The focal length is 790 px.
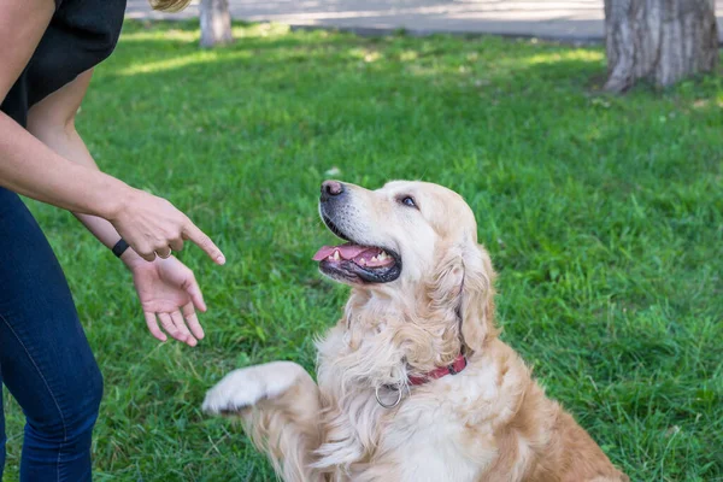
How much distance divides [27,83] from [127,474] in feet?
4.90

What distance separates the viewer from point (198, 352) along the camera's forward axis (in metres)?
3.42

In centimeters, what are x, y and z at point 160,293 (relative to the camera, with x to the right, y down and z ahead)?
(-58, 15, 229)

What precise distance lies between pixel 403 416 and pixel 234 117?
16.2 ft

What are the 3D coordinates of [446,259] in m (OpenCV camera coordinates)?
(0.28, 0.06, 2.58)

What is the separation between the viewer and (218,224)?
451 cm

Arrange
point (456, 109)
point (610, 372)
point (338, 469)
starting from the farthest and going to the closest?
point (456, 109) > point (610, 372) > point (338, 469)

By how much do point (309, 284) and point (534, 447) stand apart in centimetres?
181

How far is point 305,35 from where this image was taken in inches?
469

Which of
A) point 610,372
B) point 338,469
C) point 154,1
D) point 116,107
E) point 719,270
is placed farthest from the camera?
point 116,107

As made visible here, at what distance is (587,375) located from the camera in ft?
10.2

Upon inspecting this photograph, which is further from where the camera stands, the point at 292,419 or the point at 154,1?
the point at 292,419

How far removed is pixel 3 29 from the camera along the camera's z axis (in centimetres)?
148

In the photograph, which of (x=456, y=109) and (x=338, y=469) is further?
(x=456, y=109)

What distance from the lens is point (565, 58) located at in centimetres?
851

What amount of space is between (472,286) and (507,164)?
2.63m

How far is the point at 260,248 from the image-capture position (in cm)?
417

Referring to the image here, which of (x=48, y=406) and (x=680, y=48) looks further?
(x=680, y=48)

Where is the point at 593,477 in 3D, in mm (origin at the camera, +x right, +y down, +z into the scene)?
(685, 699, 2328)

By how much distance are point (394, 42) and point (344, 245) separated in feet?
28.0

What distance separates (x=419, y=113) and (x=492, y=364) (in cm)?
420

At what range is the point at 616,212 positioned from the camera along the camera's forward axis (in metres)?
4.32

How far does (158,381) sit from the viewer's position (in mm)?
3191
